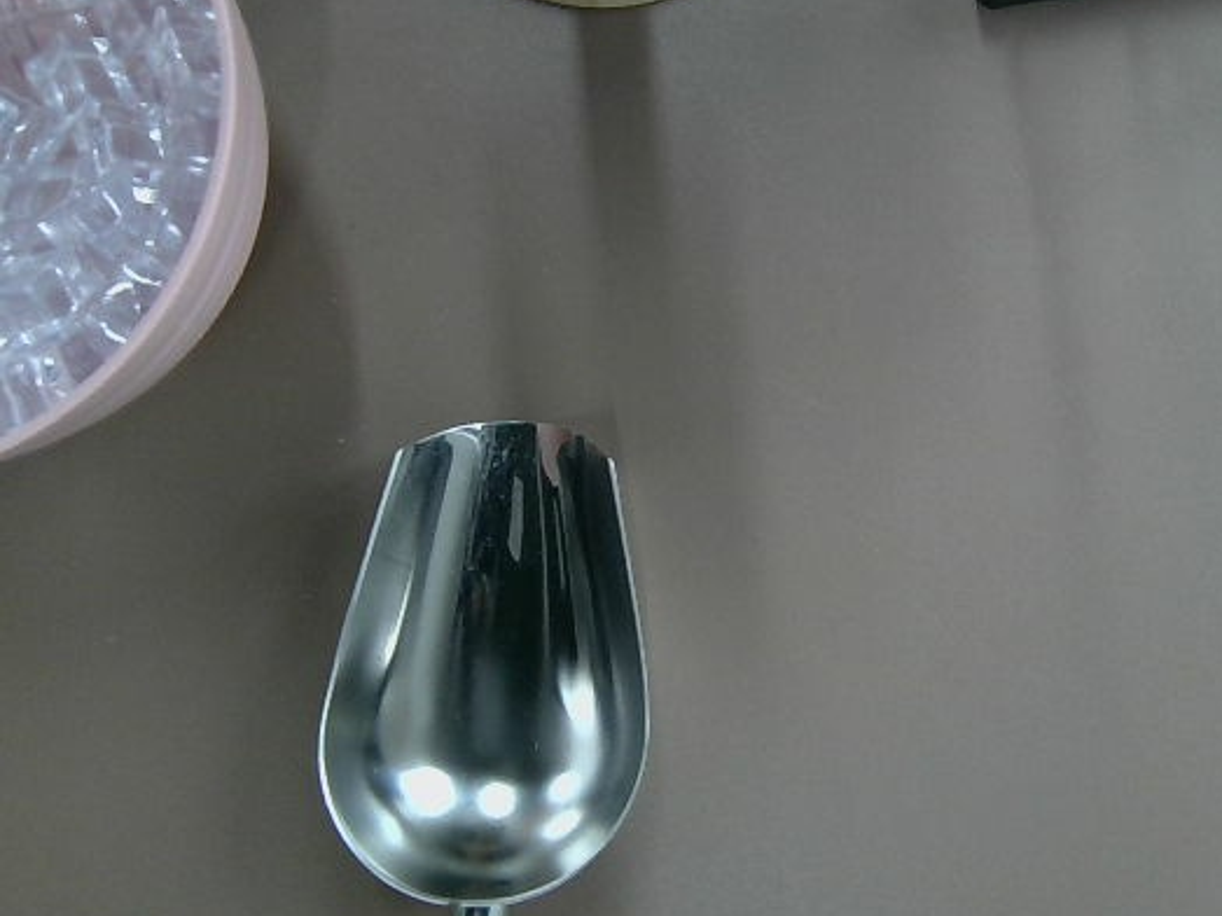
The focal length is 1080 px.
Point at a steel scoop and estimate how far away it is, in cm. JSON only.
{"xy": [480, 671], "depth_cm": 32.8}
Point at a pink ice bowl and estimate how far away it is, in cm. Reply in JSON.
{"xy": [94, 178], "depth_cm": 31.3}
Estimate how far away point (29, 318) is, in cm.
29.7
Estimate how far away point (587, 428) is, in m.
0.364
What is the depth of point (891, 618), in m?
0.365
